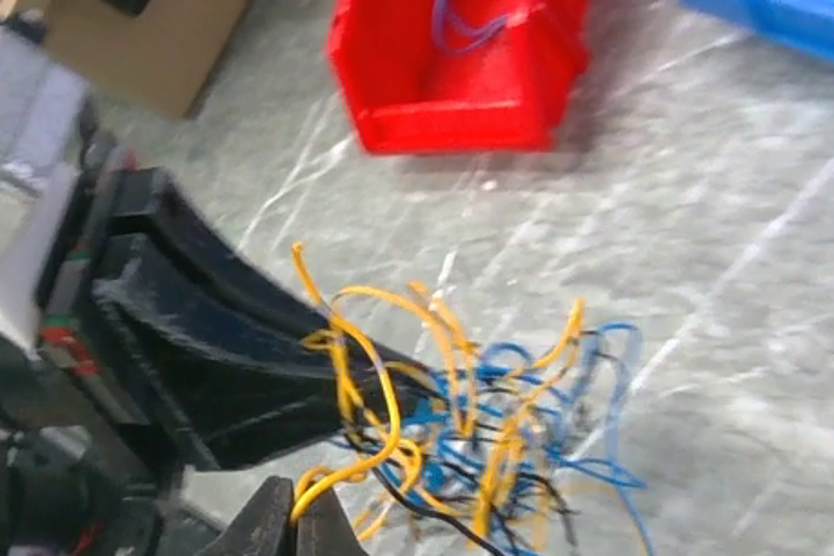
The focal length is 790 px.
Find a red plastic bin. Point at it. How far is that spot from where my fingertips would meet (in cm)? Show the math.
Where the fingertips would meet: at (296, 492), depth ≈ 14.9 cm
Red plastic bin: at (406, 79), depth ≈ 47.2 cm
Ahead = object depth − fingertip depth = 47.2 − 14.9 = 32.3 cm
Right of the fingertips ≈ 5.3 cm
Down from the fingertips ≈ -20.7 cm
Distance = √(ahead² + right² + down²) = √(32.3² + 5.3² + (-20.7)²) = 38.7 cm
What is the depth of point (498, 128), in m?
0.41
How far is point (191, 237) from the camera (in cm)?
23.7
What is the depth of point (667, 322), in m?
0.38
